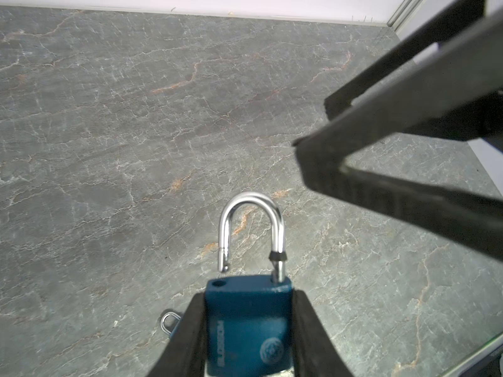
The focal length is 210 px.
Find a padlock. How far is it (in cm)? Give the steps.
Location: (248, 303)
Endpoints: (207, 284), (291, 284)
Apparent size = 291 - 207 = 84 px
True size: about 3.5 cm
Depth = focal length * true size / apparent size = 210 * 3.5 / 84 = 8.8 cm
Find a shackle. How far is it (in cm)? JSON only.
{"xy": [245, 198], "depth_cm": 9.8}
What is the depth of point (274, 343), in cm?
8.2
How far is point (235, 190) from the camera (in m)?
0.336
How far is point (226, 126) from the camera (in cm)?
37.7
